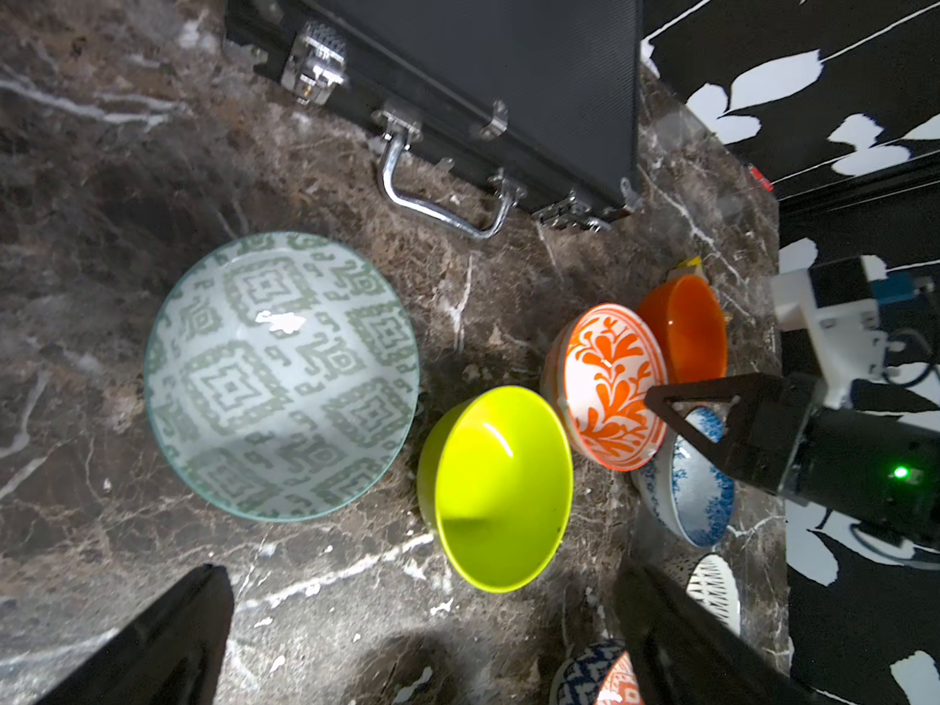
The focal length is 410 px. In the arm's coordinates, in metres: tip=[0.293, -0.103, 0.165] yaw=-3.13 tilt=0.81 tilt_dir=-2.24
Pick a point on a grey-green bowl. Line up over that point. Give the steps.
Grey-green bowl: pixel (281, 377)
Going straight down, the gripper lands at: (301, 504)
Gap right in the picture ≈ 0.001 m
Gap up in the picture ≈ 0.054 m
Picture right, in the arm's axes = (cos(yaw), sin(yaw)) = (cos(-3.13), sin(-3.13)) = (-1.000, -0.012)
Picture up, in the arm's axes = (-sin(yaw), cos(yaw)) = (0.012, -1.000)
Move = gap right × picture right + gap up × picture up = 0.001 × (-1.000, -0.012) + 0.054 × (0.012, -1.000) = (0.000, -0.054) m
New position = tip + move = (0.293, -0.103) + (0.000, -0.054) = (0.293, -0.157) m
Distance to move = √(0.000² + (-0.054)²) = 0.054 m
Lined up before the move (within 0.02 m)? 0.054 ≥ 0.02, so no
